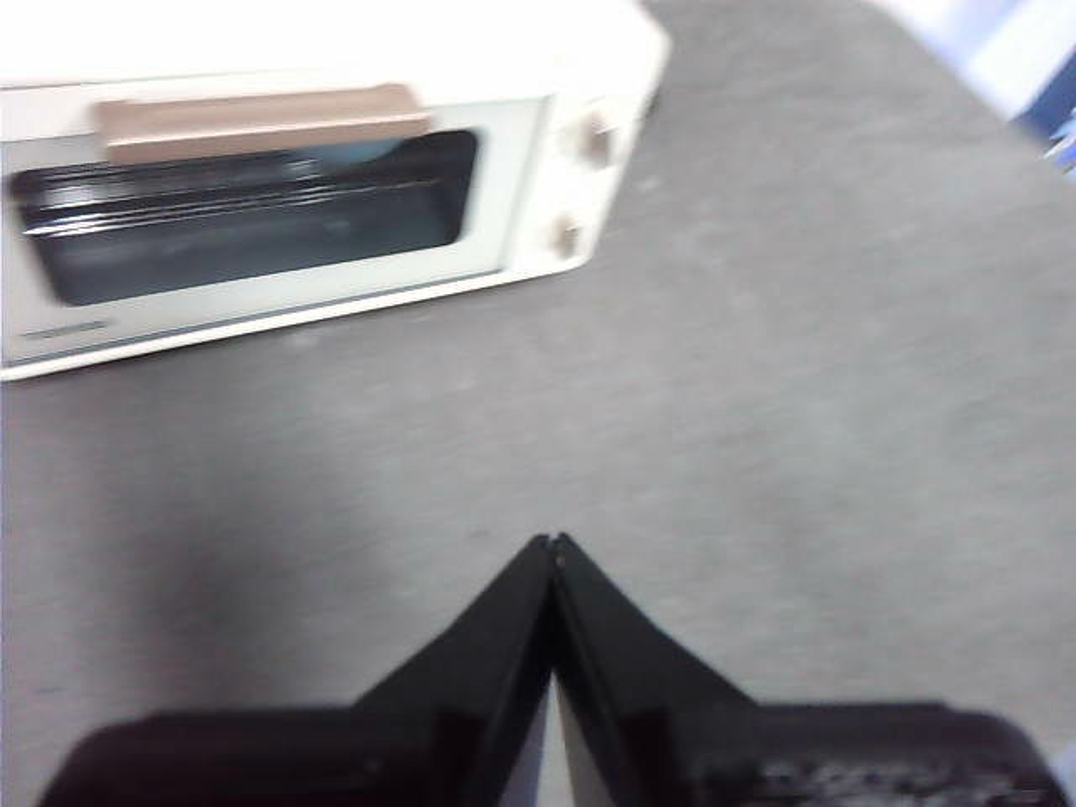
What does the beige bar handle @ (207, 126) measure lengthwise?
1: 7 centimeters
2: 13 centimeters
2
